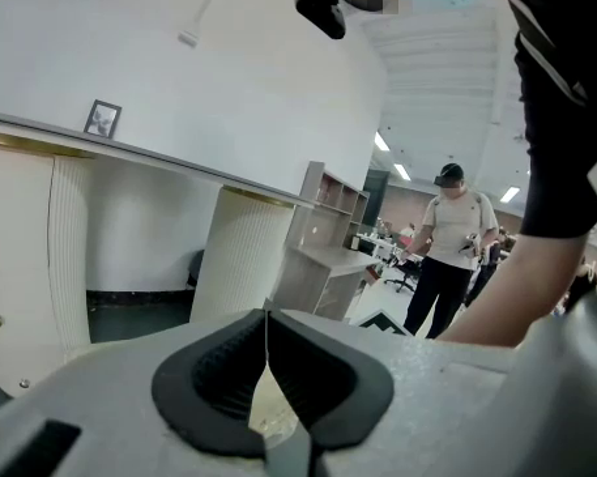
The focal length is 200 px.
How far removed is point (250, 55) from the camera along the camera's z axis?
0.75 metres

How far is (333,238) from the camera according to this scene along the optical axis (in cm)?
188.5

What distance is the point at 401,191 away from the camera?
5457mm

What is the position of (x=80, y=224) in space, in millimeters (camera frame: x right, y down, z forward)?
(-505, -17, 294)

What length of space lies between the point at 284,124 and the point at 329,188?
655 millimetres

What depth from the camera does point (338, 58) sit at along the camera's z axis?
1209mm

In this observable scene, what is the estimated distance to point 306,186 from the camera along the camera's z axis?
135.9 cm

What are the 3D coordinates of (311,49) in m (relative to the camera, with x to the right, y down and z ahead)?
(0.145, -1.274, 0.998)

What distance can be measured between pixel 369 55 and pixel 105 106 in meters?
2.28

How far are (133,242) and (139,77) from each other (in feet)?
2.34

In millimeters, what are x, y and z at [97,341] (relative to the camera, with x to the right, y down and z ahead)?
(-774, 455, 508)

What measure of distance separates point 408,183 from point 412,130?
2489 millimetres

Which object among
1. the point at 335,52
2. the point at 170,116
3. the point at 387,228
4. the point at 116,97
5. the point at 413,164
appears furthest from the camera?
the point at 413,164

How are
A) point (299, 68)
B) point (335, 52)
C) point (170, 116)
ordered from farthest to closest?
point (335, 52), point (299, 68), point (170, 116)

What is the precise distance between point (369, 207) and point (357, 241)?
640mm

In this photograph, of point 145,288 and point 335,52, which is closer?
point 145,288

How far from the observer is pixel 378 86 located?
1.77m

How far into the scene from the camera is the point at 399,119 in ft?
9.75

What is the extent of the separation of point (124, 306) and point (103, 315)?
0.396 ft

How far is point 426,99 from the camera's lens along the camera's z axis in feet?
7.14

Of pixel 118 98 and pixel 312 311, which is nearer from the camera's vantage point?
pixel 118 98

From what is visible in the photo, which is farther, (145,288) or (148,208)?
(145,288)

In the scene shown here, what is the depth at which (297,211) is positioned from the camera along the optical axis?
1396 millimetres
